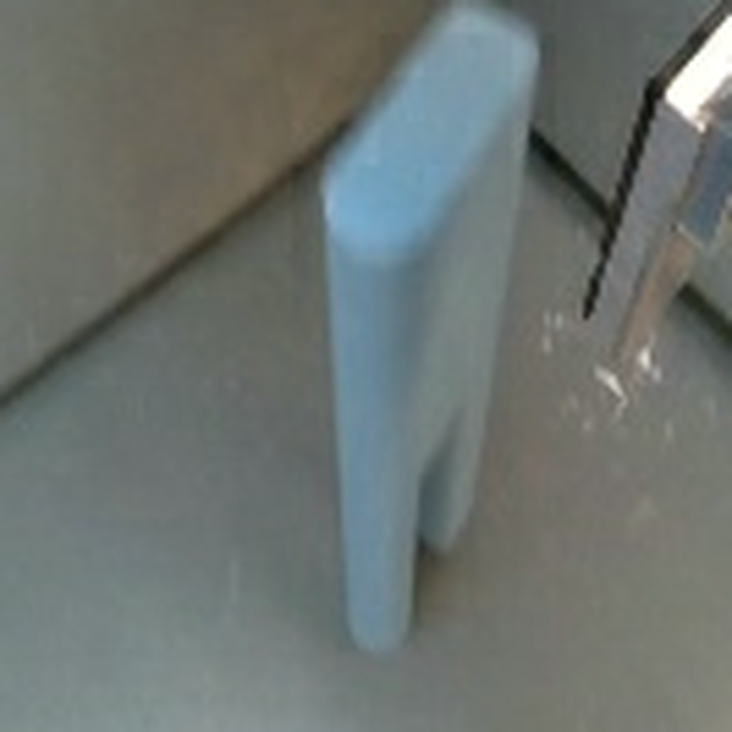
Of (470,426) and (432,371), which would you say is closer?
(432,371)

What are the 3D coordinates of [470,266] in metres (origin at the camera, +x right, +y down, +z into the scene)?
(0.021, -0.015, 0.177)

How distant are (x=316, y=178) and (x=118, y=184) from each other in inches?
3.18

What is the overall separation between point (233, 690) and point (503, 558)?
9.0cm

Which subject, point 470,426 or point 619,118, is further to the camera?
point 619,118

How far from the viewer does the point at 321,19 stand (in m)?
0.34

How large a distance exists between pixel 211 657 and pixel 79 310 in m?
0.11

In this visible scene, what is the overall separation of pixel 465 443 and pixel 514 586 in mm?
54

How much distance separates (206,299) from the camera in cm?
32.6

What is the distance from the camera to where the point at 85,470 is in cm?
29.8

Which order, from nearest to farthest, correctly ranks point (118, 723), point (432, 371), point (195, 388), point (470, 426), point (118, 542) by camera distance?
point (432, 371)
point (470, 426)
point (118, 723)
point (118, 542)
point (195, 388)

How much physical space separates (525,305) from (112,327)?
154 mm

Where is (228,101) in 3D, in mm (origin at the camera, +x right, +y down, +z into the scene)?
(-53, -77, 327)

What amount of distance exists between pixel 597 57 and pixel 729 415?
114 mm

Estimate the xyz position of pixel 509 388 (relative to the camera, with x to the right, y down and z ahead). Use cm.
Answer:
(5.1, 0.5, 30.9)

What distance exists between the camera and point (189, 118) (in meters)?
0.32

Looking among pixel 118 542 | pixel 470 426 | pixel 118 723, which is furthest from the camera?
pixel 118 542

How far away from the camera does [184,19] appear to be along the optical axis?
1.032ft

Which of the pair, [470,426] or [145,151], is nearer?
[470,426]

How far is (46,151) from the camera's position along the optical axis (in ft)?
0.98

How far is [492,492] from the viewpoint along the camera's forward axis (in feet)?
0.96

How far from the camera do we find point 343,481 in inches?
8.05

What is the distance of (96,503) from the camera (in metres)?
0.29
